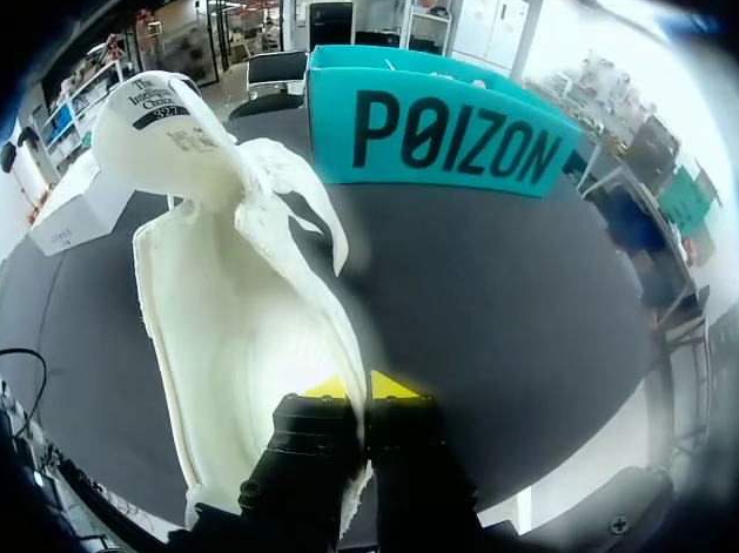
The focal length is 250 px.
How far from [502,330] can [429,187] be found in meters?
0.210

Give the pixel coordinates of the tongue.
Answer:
(161, 126)

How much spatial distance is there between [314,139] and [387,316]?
20.9 cm

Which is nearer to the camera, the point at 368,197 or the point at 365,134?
the point at 365,134

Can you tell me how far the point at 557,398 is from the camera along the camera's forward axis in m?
0.187

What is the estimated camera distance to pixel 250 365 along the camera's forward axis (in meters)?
0.154

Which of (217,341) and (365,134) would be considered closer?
(217,341)

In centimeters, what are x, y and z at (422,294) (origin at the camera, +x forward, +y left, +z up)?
(23.7, -5.1, -1.7)

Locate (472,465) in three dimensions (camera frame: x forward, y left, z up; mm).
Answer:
(156, -92, -165)

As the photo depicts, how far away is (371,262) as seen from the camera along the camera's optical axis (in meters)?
0.250

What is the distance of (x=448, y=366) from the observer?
0.202 meters

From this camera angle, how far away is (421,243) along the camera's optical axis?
0.880 feet

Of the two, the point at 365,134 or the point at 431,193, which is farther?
the point at 431,193

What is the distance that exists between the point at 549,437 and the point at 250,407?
0.286 meters

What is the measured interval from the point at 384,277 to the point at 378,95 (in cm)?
19.2

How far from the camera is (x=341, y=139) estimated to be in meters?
0.251

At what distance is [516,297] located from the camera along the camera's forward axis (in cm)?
24.5

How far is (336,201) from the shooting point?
11.45 inches
